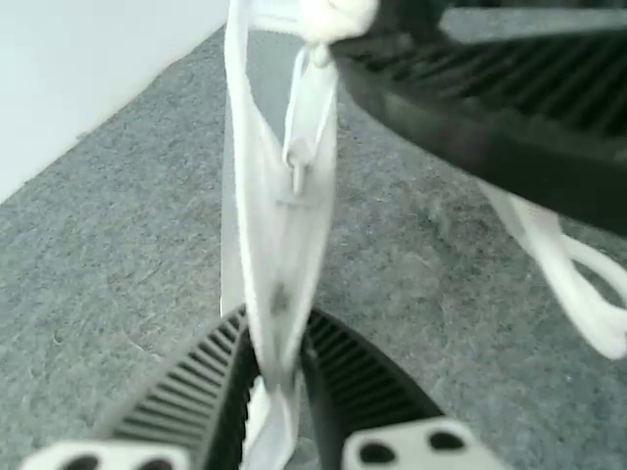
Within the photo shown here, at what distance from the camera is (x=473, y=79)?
71 millimetres

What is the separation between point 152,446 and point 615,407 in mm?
244

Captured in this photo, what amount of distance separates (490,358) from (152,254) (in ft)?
0.779

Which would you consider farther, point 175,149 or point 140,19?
point 140,19

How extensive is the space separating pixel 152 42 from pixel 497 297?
1.258 feet

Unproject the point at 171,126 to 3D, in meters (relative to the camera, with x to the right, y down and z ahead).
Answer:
(-0.122, -0.095, 0.387)

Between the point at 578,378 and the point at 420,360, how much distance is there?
0.268 ft

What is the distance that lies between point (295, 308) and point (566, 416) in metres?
0.193

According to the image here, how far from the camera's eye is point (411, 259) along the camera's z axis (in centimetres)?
28.6

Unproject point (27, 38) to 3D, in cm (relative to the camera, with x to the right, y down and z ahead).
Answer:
(-23.3, -16.2, 36.2)

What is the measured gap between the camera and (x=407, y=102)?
0.243 feet

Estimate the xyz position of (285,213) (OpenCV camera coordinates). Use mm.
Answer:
(-7, -6, 115)

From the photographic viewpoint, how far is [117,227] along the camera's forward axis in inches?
13.58

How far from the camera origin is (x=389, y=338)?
266mm

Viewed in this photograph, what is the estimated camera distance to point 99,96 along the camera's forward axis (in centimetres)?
42.6

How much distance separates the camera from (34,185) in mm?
385

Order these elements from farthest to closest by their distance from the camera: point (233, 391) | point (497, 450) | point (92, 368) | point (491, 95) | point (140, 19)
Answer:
point (140, 19), point (92, 368), point (497, 450), point (233, 391), point (491, 95)

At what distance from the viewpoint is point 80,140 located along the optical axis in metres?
0.404

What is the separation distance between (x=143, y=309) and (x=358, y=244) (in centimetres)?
15.4

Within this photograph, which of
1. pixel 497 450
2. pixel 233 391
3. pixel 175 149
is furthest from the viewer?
pixel 175 149

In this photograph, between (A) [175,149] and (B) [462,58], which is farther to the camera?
(A) [175,149]

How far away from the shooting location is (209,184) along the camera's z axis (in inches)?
13.71

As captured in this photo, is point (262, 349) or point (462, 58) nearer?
point (462, 58)
